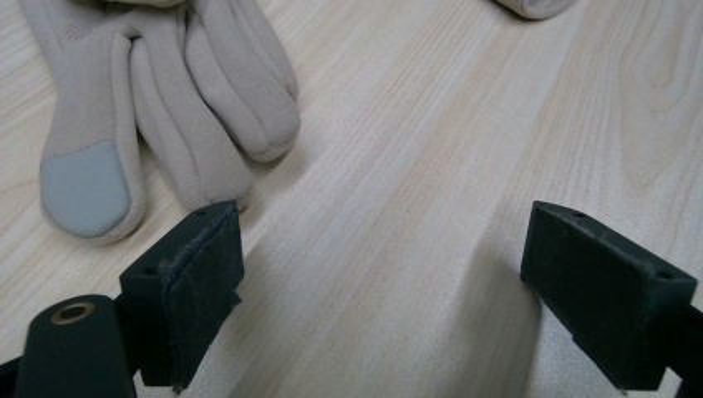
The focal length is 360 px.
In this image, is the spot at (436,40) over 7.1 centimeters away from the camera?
yes

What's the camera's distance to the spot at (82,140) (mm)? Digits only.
108

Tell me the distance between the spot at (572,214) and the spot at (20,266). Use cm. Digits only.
14.8

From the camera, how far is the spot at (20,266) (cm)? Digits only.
10.4

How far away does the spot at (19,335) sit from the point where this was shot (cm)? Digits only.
9.2

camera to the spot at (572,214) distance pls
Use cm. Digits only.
7.9

